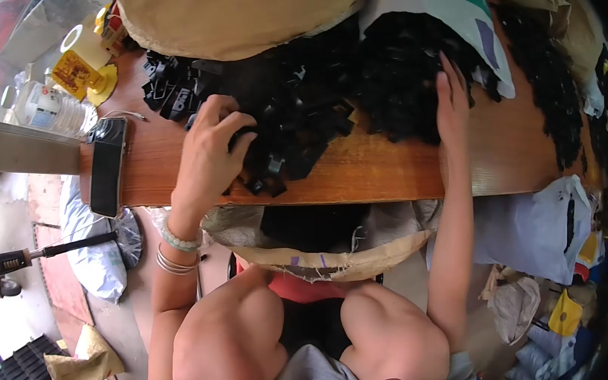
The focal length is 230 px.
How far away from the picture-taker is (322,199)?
0.305m

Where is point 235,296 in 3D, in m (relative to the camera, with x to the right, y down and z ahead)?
(-0.081, 0.131, 0.250)

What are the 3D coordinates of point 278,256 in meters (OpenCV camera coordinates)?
(-0.034, 0.090, 0.303)

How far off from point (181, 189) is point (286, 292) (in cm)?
36.8

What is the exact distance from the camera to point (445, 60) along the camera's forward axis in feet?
0.797

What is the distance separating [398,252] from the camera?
312mm

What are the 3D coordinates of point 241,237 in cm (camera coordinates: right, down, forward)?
(-9.5, 7.3, 33.6)

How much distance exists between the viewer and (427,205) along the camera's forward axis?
0.379m

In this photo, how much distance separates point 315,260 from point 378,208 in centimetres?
18.3

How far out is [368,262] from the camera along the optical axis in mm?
309

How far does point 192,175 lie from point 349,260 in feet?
0.773

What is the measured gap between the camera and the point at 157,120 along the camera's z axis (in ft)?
0.960

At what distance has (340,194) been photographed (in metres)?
0.307

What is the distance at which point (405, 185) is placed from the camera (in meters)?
0.311

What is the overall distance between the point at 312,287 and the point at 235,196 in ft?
1.060

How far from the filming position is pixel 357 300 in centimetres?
28.2
